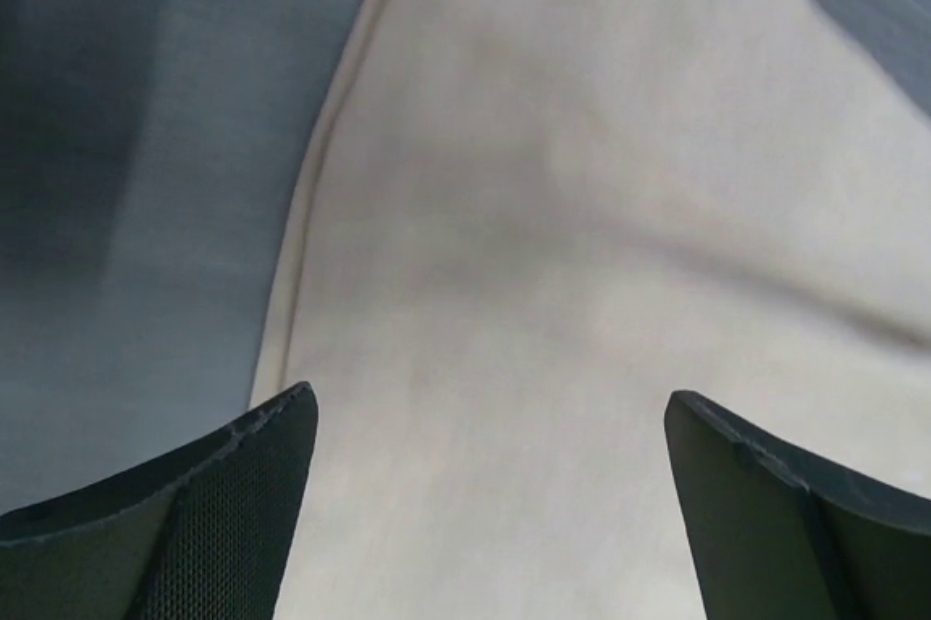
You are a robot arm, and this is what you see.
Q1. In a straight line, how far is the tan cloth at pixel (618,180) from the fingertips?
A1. 8.0 cm

